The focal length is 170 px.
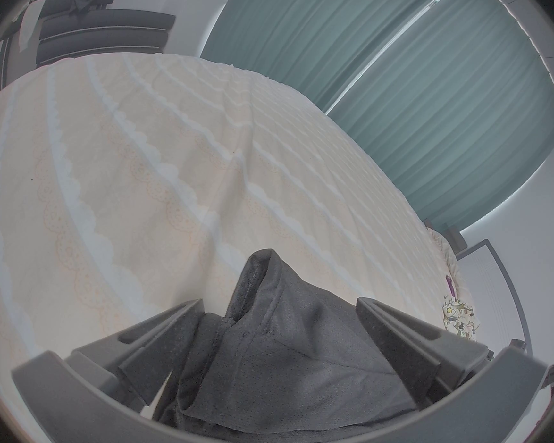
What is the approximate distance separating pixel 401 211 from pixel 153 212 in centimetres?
84.9

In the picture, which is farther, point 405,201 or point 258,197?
point 405,201

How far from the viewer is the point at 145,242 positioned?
92 millimetres

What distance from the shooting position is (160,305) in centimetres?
7.9

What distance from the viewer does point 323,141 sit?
465mm

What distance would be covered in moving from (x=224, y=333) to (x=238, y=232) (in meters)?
0.077

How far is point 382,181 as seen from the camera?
0.736 metres

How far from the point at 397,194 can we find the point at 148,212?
1.089 metres

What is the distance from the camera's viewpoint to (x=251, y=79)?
0.478 metres

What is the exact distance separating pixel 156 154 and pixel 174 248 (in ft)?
0.315

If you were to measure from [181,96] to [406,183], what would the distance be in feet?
5.561

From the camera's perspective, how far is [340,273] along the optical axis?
0.600 feet

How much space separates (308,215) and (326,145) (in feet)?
1.165

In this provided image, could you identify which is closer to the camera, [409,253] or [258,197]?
[258,197]

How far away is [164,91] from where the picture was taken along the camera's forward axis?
0.190 meters

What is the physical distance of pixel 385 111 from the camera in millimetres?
1017

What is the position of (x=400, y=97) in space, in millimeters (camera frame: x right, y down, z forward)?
(957, -961, 903)

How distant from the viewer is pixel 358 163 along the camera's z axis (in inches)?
23.05

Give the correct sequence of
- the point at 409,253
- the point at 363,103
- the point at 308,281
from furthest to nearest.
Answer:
the point at 363,103 > the point at 409,253 > the point at 308,281

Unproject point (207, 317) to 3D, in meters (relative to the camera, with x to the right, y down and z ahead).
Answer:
(-0.044, 0.061, 0.092)

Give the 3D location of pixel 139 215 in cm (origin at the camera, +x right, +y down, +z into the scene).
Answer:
(-9.7, -0.4, 9.7)

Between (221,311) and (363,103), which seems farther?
(363,103)

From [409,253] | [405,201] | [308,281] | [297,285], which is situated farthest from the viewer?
[405,201]
